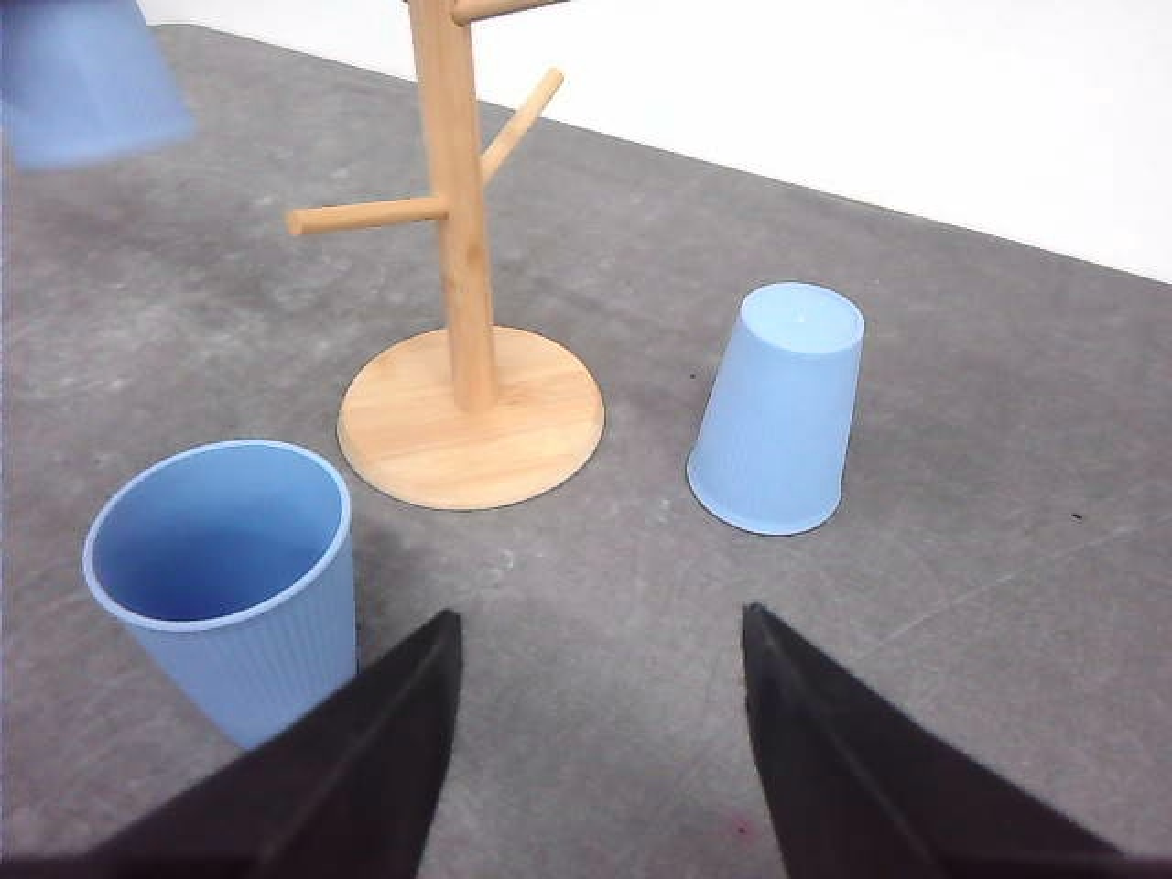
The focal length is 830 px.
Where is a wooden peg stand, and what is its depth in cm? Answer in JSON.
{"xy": [473, 412], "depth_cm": 46.1}
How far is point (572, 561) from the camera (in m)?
0.409
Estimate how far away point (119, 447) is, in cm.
45.4
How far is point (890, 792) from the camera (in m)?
0.076
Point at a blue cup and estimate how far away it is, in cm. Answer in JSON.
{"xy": [766, 462], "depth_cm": 39.8}
